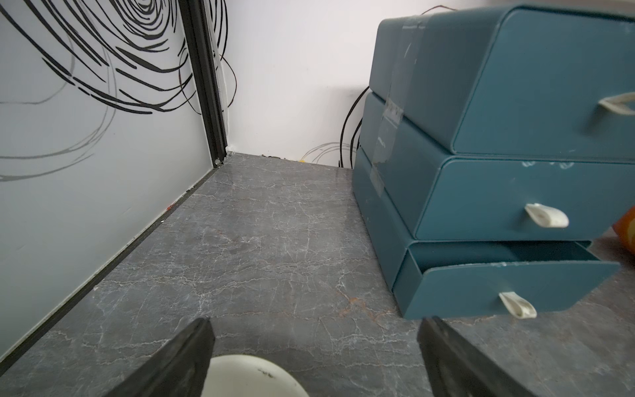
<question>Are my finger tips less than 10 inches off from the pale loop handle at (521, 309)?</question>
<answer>Yes</answer>
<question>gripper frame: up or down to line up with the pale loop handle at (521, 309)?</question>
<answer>Down</answer>
